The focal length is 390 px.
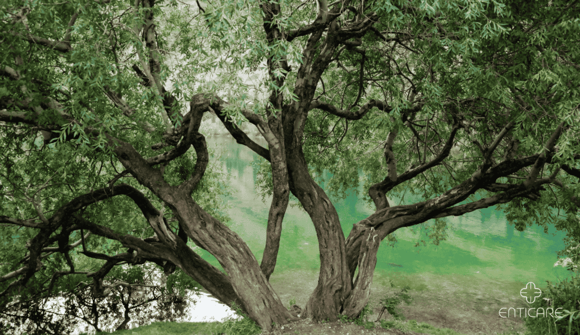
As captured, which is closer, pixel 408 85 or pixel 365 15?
pixel 365 15

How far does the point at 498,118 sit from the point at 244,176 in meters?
31.2

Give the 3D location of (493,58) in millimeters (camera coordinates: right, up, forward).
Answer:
(2838, 1524, 5441)

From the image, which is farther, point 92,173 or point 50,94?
point 92,173

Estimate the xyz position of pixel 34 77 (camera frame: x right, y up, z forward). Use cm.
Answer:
(-340, 119, 520)

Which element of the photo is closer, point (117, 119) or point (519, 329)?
point (117, 119)

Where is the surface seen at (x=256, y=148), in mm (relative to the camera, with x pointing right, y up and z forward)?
(-644, 357, 7465)

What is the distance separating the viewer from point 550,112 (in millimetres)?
5363

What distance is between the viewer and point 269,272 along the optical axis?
7262mm

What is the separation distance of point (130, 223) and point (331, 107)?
21.9 feet

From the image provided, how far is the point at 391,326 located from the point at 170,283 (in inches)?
330

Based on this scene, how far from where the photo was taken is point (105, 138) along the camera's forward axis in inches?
198

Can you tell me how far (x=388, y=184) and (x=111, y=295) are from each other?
31.4ft

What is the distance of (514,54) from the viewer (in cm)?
573

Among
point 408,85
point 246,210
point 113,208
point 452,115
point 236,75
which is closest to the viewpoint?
point 236,75

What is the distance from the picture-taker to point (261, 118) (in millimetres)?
6258

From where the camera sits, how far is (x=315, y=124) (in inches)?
396

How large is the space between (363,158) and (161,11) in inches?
299

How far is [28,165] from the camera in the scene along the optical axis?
7.51m

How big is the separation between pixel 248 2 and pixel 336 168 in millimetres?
7955

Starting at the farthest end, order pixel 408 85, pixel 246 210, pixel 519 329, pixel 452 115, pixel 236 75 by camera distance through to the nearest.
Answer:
pixel 246 210
pixel 519 329
pixel 408 85
pixel 452 115
pixel 236 75

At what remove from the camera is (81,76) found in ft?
17.2

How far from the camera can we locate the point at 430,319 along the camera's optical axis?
13203mm
